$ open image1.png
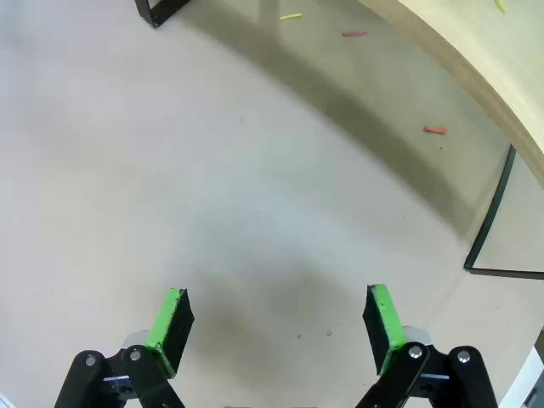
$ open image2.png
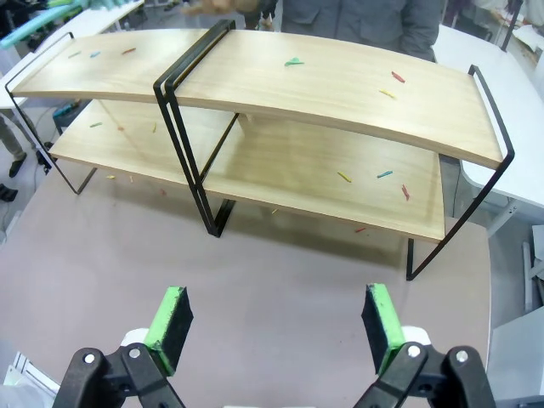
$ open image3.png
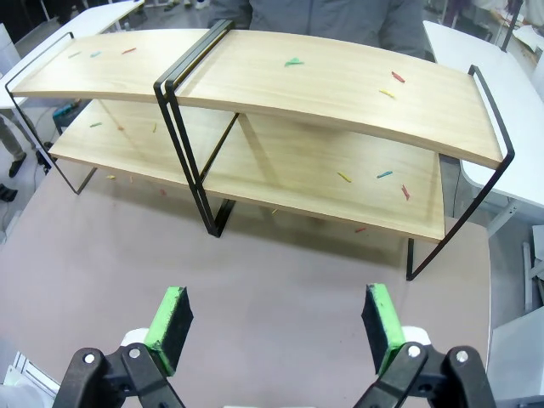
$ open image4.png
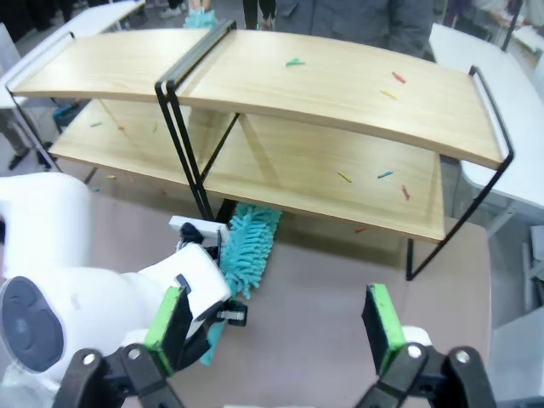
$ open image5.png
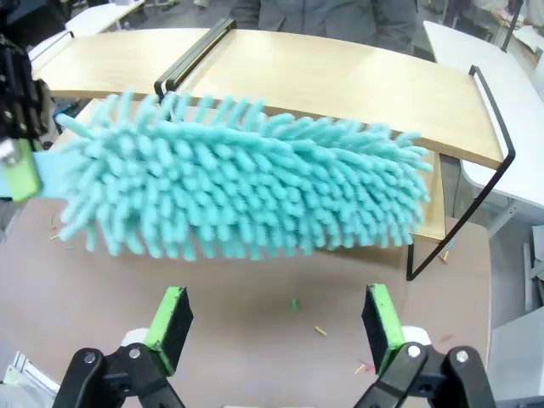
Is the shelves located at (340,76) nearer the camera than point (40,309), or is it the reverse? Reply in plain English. Should be the shelves located at (340,76).
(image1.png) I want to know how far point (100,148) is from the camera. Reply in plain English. Looks like 23.3 cm.
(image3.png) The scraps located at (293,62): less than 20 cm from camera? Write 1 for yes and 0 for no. 0
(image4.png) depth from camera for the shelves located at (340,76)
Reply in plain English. Maybe 34.9 cm.
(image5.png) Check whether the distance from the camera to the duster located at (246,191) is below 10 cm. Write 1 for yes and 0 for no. 0
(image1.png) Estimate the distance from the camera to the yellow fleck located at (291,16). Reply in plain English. It's about 26.5 cm away.
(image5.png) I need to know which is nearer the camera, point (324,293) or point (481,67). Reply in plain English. Closer: point (324,293)
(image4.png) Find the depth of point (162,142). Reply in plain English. I'd say 55.0 cm.
